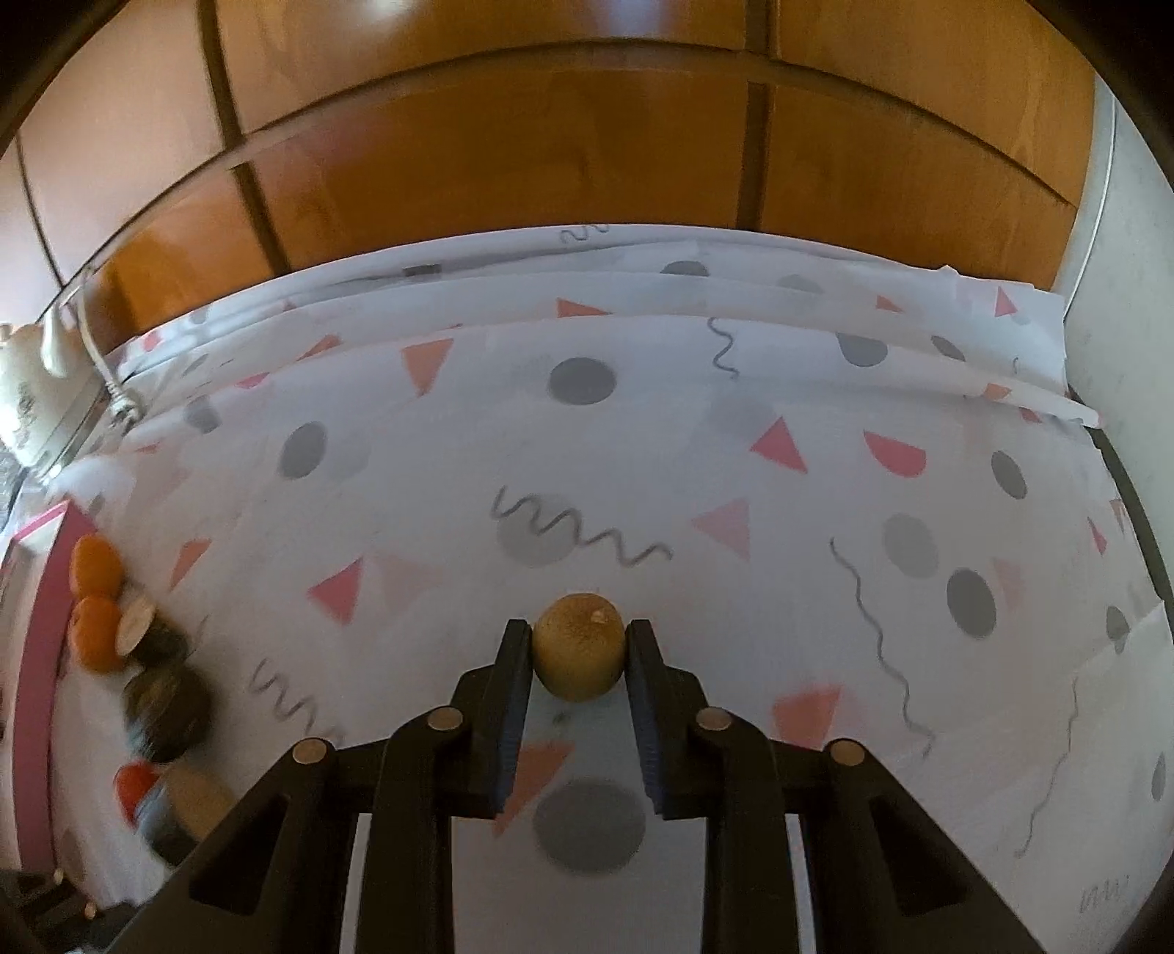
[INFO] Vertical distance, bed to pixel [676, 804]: 5 cm
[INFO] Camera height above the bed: 14 cm
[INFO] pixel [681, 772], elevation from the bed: 5 cm
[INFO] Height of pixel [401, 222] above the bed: 4 cm
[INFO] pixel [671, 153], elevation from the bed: 8 cm
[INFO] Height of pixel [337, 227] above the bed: 5 cm
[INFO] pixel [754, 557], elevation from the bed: 0 cm
